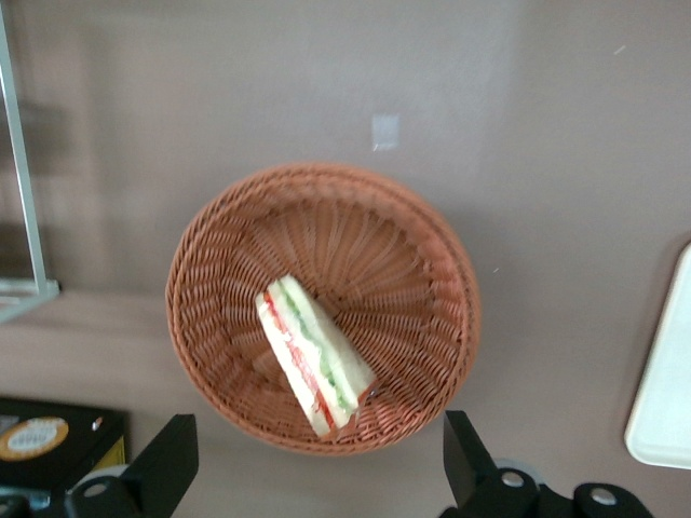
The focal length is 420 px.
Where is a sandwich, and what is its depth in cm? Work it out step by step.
Position in the image: (312, 363)
Edges: (283, 370), (345, 336)
Size in pixels = √((345 - 283)² + (370 - 336)²) = 71 px
Actual size ≈ 6.4 cm
Distance = focal length · actual size / size in pixels = 420 · 6.4 / 71 = 37.9 cm
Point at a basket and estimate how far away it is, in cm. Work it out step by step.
Position in the image: (215, 259)
Edges: (166, 309), (479, 309)
Size in pixels = 479 - 166 = 313 px
Actual size ≈ 29.7 cm
Distance = focal length · actual size / size in pixels = 420 · 29.7 / 313 = 39.9 cm
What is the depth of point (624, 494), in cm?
9.3
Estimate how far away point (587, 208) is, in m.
0.406
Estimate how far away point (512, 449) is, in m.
0.482
